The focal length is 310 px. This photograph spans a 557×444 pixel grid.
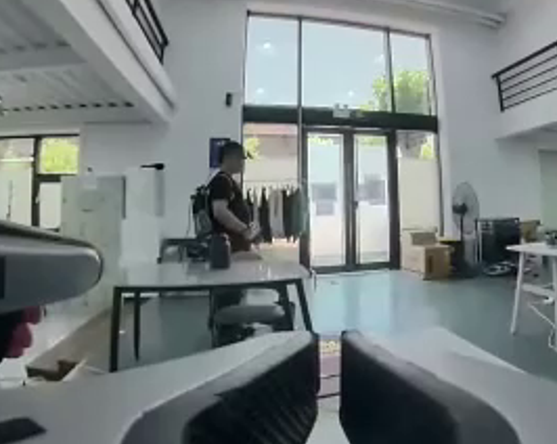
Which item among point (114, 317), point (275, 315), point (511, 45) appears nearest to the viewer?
point (114, 317)

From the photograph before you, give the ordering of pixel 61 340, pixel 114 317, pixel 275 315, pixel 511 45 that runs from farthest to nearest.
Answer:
pixel 511 45
pixel 61 340
pixel 275 315
pixel 114 317

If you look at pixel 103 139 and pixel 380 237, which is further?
pixel 380 237

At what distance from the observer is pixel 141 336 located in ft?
9.29

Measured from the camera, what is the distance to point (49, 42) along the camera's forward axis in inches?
95.01

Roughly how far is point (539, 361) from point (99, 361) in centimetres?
324.3

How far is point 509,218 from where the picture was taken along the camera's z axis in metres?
4.23

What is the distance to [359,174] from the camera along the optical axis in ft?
16.23

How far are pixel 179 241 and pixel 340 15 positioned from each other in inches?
169.99

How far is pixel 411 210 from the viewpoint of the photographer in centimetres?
496.5

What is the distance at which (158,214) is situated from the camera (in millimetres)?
4174

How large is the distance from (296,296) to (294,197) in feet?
5.54

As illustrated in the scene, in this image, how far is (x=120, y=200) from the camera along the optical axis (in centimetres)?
398.4

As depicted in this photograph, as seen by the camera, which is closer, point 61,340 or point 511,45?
point 61,340

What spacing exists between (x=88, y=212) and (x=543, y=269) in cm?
633.8

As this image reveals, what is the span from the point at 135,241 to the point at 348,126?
3.55 metres

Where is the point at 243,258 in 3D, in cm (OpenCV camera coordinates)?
(-25.7, 27.3, 238.8)

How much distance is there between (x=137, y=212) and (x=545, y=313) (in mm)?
4744

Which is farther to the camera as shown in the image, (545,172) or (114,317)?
(545,172)

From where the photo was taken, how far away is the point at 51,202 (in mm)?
4167

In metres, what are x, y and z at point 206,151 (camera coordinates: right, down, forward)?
(-1.028, -0.962, 4.383)

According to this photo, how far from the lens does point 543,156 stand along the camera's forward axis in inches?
177.84

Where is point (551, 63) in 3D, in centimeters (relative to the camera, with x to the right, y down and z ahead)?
(415.1, -234.4, 336.6)
